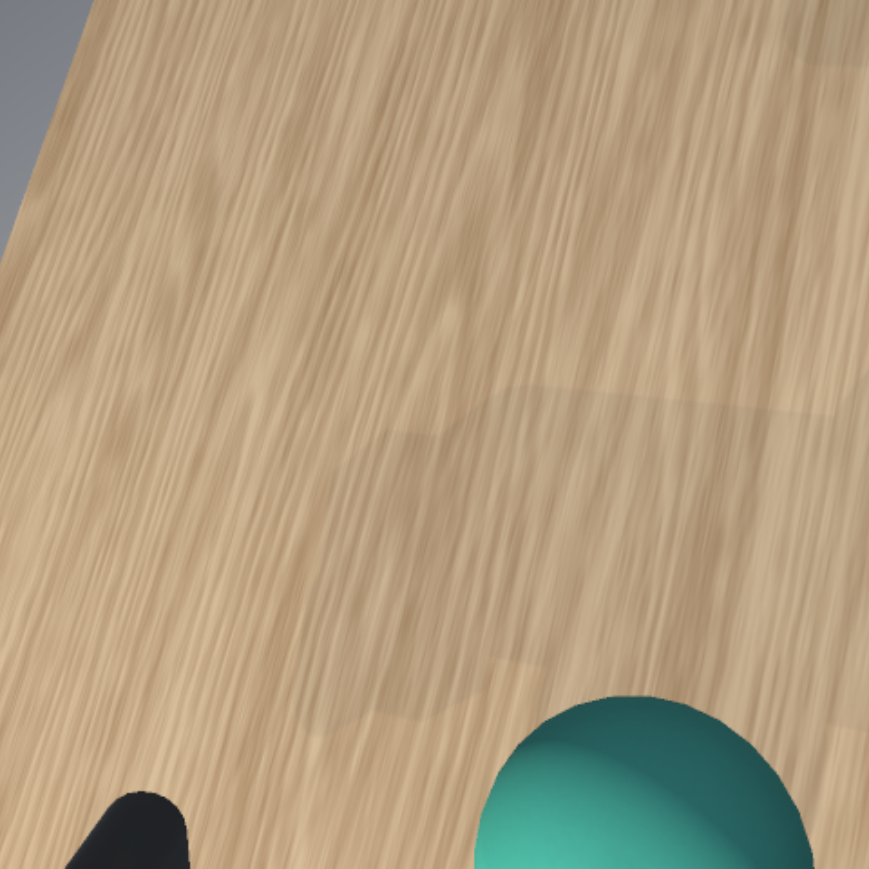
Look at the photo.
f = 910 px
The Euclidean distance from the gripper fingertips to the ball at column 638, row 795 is 2 cm.
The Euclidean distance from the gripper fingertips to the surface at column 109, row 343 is 13 cm.
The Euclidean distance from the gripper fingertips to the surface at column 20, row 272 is 16 cm.
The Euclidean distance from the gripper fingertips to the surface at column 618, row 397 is 7 cm.
